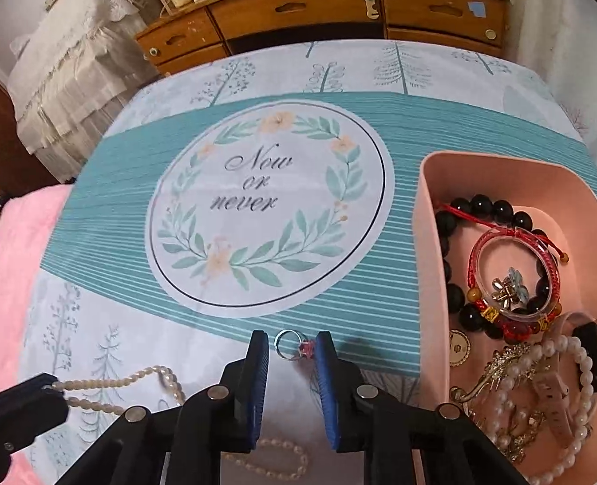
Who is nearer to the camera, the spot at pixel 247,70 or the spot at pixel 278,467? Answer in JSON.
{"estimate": "spot at pixel 278,467"}

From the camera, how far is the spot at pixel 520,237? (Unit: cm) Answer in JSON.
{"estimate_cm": 12.1}

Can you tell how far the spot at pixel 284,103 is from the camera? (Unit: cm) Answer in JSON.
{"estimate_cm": 24.4}

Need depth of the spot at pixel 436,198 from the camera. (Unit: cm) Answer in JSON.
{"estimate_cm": 14.4}

